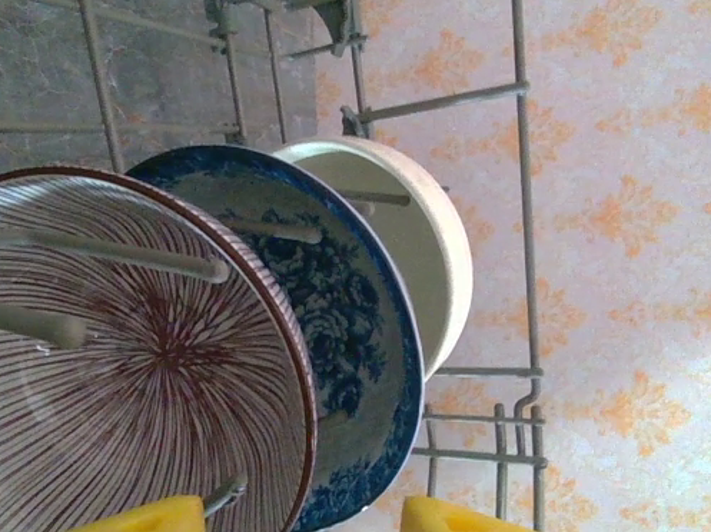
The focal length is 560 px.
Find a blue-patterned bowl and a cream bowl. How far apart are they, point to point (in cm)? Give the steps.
Blue-patterned bowl: at (352, 331), depth ~ 16.1 cm
Cream bowl: at (431, 246), depth ~ 21.5 cm
Offset across the image ~ 4.7 cm
Depth offset = 21.5 - 16.1 = 5.4 cm
Straight-line distance = sqrt(offset across the image**2 + depth offset**2) = sqrt(4.7**2 + 5.4**2) = 7.2 cm
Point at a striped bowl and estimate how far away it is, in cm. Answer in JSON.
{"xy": [96, 388], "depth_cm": 17.2}
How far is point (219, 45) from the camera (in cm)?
25.9
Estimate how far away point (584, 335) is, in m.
0.417
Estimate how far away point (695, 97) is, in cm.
38.9
